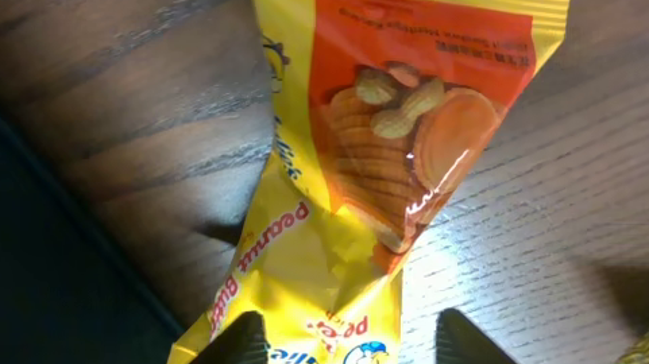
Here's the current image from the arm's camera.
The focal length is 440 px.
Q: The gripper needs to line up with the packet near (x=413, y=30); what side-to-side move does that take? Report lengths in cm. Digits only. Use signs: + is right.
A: 1.2
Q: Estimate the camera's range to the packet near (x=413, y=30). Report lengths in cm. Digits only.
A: 7.9
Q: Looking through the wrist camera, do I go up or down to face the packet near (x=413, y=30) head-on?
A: up
